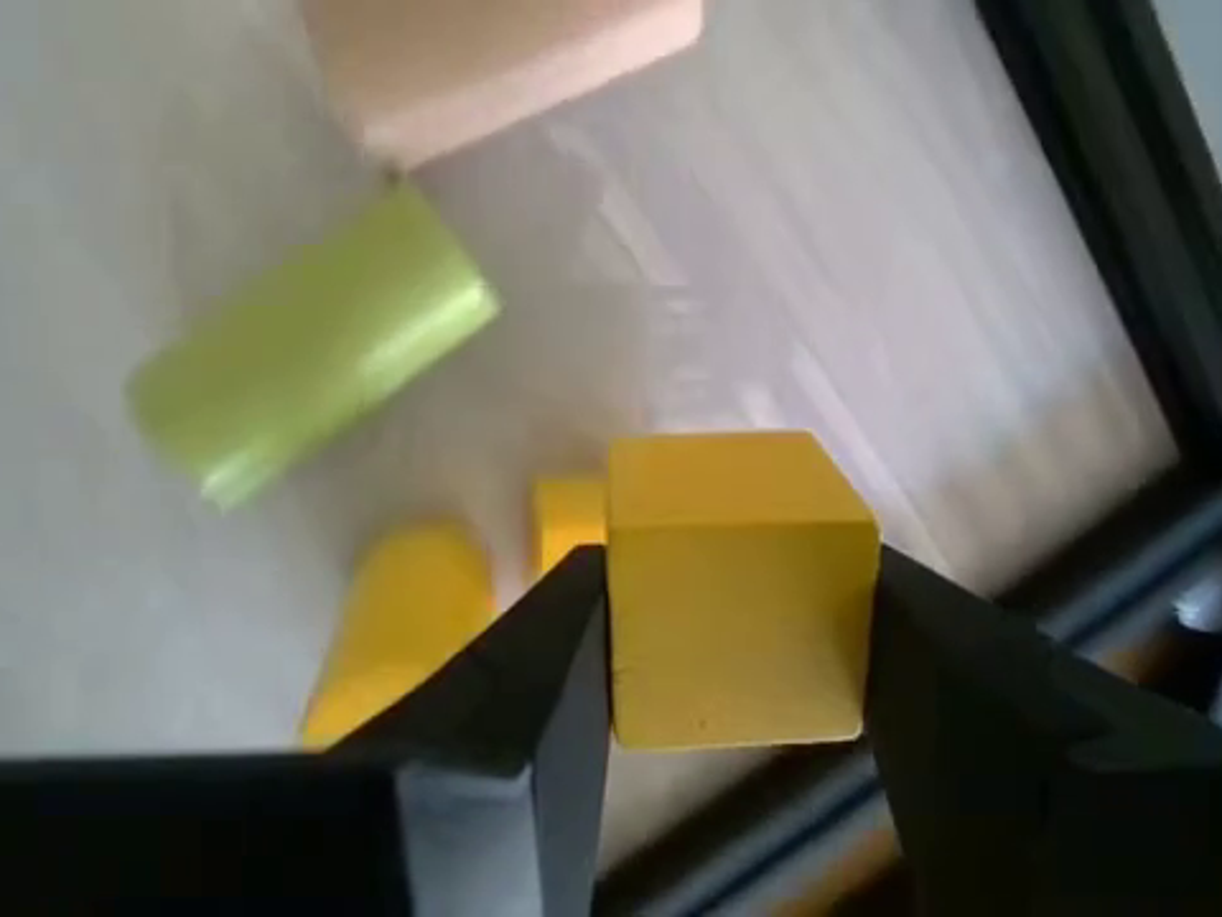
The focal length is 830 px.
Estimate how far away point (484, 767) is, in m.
0.057
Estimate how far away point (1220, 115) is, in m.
0.183
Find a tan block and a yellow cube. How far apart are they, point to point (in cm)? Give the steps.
Tan block: at (502, 59), depth ≈ 13.5 cm
Yellow cube: at (731, 620), depth ≈ 9.5 cm
Gap in the image plane ≈ 9.0 cm
Depth gap = 13.5 − 9.5 = 4.0 cm
Total distance = √(gap in the image plane² + depth gap²) = √(9.0² + 4.0²) = 9.8 cm
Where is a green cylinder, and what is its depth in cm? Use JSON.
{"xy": [314, 345], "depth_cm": 14.1}
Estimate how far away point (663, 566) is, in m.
0.092
